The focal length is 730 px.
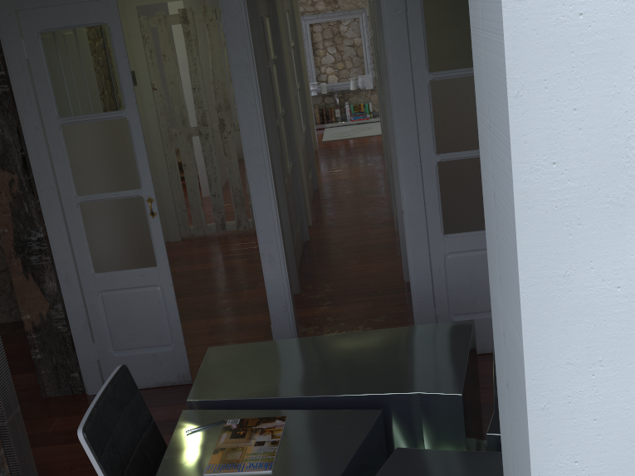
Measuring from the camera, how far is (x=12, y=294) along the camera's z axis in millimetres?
5581

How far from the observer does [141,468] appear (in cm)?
250

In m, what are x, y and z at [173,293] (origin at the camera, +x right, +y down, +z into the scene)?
(-0.81, 0.31, 4.16)

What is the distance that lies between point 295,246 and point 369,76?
648 cm

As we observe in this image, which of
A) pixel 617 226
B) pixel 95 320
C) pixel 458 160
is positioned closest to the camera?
pixel 617 226

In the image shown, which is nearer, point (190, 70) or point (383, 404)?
point (383, 404)

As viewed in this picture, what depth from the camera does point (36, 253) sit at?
13.6 feet

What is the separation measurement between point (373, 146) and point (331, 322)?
554 cm

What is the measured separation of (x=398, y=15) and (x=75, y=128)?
1791 millimetres

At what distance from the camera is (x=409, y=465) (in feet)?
7.44

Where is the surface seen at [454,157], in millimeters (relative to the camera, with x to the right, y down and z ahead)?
(722, -422, 3836)

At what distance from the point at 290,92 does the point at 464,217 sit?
10.1 feet

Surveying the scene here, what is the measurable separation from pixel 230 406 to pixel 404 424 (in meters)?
0.65

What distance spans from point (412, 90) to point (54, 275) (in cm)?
223

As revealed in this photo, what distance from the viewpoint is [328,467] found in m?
2.32

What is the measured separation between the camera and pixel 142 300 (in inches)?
165

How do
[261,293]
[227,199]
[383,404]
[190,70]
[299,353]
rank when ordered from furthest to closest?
[227,199] → [190,70] → [261,293] → [299,353] → [383,404]

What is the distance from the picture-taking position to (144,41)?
6.52m

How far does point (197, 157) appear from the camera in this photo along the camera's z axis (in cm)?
843

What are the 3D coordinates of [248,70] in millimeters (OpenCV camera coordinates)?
(-352, -859, 3730)

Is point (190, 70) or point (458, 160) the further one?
point (190, 70)

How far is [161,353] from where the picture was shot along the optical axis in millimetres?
4284

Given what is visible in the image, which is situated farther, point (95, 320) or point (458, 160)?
point (95, 320)
